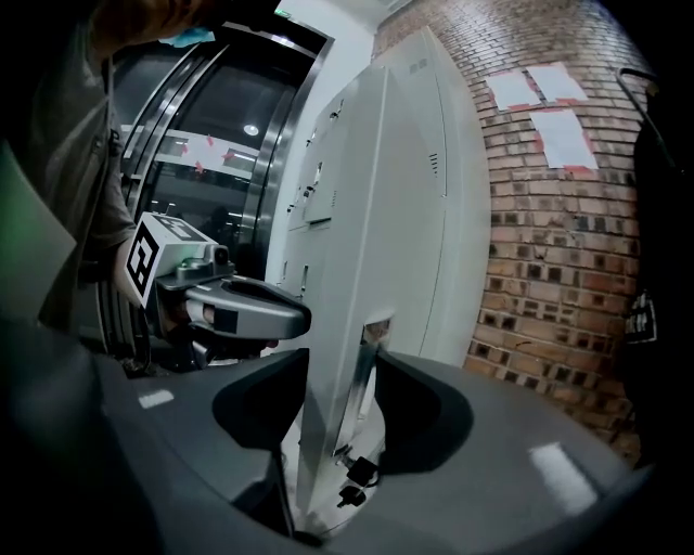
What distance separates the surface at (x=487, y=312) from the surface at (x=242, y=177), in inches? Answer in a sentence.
The estimated distance from the surface at (x=242, y=177) to the surface at (x=487, y=312) is 60.5 inches.
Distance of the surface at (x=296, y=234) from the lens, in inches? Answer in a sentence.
From the look of it, the surface at (x=296, y=234) is 32.4 inches from the camera.
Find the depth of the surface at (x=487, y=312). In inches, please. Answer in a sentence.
The surface at (x=487, y=312) has a depth from the camera of 18.6 inches.
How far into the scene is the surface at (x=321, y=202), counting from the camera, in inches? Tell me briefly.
The surface at (x=321, y=202) is at a depth of 23.8 inches.
